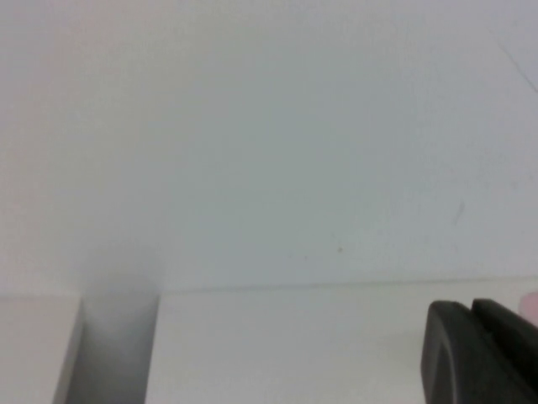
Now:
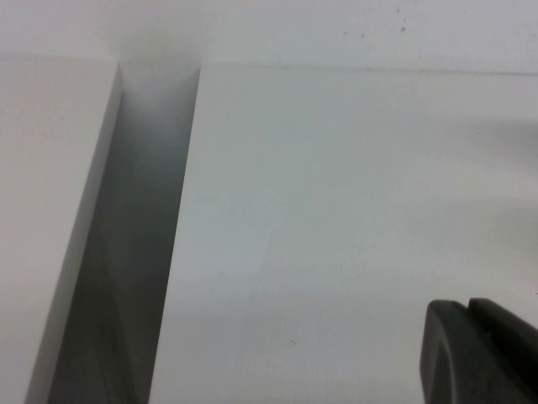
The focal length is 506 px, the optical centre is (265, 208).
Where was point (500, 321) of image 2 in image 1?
on the gripper
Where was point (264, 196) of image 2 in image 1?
out of view
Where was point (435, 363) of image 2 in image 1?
on the gripper
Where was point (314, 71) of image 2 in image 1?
[267, 289]
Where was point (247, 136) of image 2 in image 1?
[206, 366]
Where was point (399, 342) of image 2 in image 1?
out of view
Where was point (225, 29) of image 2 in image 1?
[183, 261]
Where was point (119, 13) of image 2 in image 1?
[84, 255]
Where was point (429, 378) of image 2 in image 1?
on the gripper
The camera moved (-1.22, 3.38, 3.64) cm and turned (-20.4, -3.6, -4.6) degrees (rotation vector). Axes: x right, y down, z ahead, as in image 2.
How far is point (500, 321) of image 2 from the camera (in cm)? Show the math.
In image 1: it moves with the camera, so can't triangulate
Depth ≈ 9.9 cm
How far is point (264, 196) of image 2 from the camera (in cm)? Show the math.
In image 1: out of view, so can't triangulate
Depth ≈ 39.1 cm
